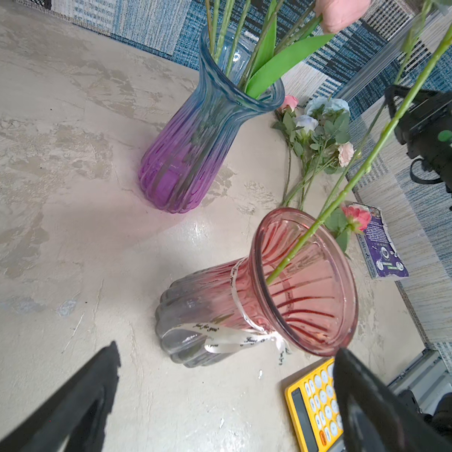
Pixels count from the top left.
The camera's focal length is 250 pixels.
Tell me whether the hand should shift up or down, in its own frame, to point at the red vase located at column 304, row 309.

Down.

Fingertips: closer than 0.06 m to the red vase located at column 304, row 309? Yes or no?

No.

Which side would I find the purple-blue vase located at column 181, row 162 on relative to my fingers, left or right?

Left.

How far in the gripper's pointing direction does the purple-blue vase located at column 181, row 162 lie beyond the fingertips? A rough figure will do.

25 cm.

